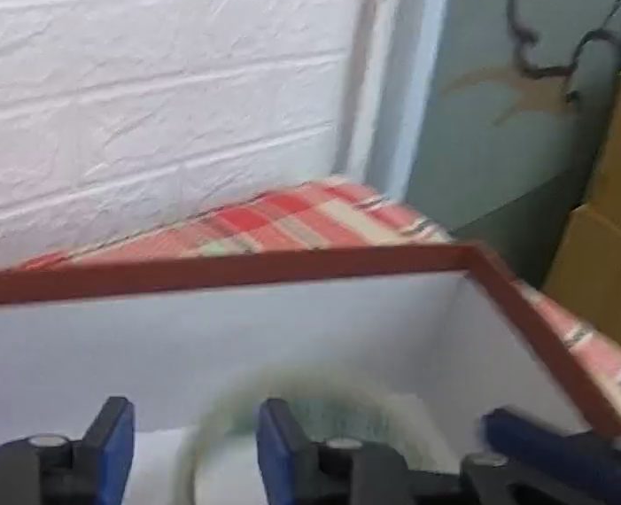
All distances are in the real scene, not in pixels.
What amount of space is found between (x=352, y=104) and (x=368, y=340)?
1.205 feet

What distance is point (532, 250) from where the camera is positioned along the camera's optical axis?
1.22 m

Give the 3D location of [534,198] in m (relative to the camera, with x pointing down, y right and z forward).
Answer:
(-0.096, 0.403, 1.133)

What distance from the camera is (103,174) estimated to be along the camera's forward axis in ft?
1.51

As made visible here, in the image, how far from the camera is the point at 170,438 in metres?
0.30

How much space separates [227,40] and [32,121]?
169 mm

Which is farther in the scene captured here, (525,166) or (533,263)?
(533,263)

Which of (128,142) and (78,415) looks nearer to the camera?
(78,415)

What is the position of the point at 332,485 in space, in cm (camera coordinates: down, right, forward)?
(3.7, 0.4, 10.1)

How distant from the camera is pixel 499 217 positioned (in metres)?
1.04

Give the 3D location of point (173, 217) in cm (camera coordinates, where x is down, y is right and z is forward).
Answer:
(-2.9, -11.2, 53.5)

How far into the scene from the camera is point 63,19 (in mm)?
378

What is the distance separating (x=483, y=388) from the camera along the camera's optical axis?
307 mm

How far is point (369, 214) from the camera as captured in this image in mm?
535

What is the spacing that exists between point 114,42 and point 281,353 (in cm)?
25.0

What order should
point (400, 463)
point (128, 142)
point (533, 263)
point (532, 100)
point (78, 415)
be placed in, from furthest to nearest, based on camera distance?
point (533, 263) > point (532, 100) > point (128, 142) > point (78, 415) > point (400, 463)

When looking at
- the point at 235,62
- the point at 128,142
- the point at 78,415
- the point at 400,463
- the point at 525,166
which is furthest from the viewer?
the point at 525,166

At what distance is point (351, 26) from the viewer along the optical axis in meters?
0.59

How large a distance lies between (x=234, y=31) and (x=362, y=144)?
0.701ft

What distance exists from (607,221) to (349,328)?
3.169 ft

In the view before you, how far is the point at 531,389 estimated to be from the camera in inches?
10.97

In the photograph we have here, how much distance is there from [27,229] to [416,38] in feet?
1.31

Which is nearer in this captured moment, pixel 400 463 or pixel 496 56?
pixel 400 463
